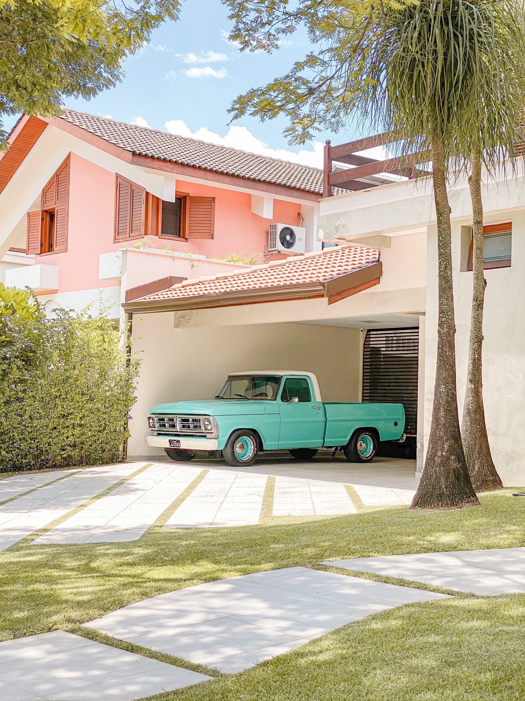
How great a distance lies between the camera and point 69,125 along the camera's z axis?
19484 mm

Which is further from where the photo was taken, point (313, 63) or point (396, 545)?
point (313, 63)

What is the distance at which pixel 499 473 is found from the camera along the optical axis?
34.1 ft

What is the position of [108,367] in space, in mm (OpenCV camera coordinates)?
(-2838, 316, 14477)

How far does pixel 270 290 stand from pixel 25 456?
5071 mm

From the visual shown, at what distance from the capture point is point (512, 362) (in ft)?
33.7

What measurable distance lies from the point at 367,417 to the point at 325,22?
981cm

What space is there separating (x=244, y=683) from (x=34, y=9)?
23.9 feet

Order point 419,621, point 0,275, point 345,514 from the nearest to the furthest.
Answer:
point 419,621 → point 345,514 → point 0,275

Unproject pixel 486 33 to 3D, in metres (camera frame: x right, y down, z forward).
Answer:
(2.13, -3.02, 7.47)

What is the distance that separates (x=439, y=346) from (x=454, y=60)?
2807 mm

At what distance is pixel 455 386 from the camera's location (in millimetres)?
8094

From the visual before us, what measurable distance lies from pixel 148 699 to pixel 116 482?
28.9 feet

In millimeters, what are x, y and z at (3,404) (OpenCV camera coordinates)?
(-4298, 899, 12977)

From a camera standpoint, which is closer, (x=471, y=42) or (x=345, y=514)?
(x=471, y=42)

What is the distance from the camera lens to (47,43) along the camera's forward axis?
8250 millimetres

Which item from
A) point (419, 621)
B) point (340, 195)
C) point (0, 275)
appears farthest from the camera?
point (0, 275)

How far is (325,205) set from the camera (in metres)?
12.4

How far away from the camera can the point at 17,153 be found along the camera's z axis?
71.5ft

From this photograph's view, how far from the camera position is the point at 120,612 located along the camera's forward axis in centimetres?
465

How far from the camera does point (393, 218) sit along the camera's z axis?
1140cm

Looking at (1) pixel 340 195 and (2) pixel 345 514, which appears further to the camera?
(1) pixel 340 195

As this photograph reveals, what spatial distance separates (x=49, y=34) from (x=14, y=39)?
0.40m
